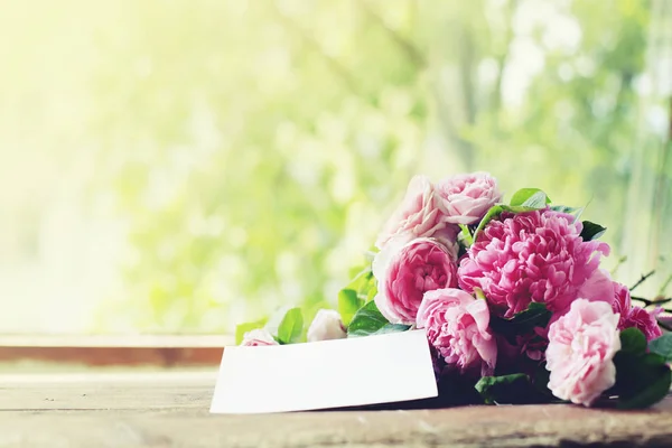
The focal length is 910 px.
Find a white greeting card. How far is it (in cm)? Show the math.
Position in the image: (325, 373)
Edge pixels: (217, 384), (430, 364)
Apparent size = √((430 - 217)² + (384 - 364)²) = 214 px
Physical size ≈ 16.1 cm
Distance = focal length × physical size / apparent size = 910 × 16.1 / 214 = 68.5 cm
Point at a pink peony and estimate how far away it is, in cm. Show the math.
Position in the image: (531, 261)
Edge pixels: (458, 272), (608, 250)
Apparent size = √((608 - 458)² + (272 - 250)²) = 152 px
Physical size ≈ 11.0 cm
Distance = focal length × physical size / apparent size = 910 × 11.0 / 152 = 65.9 cm
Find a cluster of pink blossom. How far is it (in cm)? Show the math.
Position in the image: (497, 294)
Edge pixels: (249, 324), (669, 341)
Apparent size = √((669 - 249)² + (341 - 324)²) = 420 px
Physical size ≈ 31.2 cm
Distance = focal length × physical size / apparent size = 910 × 31.2 / 420 = 67.6 cm
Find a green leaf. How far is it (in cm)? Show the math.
Position in the image: (509, 390)
Edge pixels: (475, 386), (548, 398)
Apparent size = √((548 - 475)² + (398 - 386)²) = 74 px
Physical size ≈ 5.4 cm
Distance = focal length × physical size / apparent size = 910 × 5.4 / 74 = 66.4 cm
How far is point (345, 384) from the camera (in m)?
0.672
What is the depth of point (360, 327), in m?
0.740
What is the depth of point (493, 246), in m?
0.666
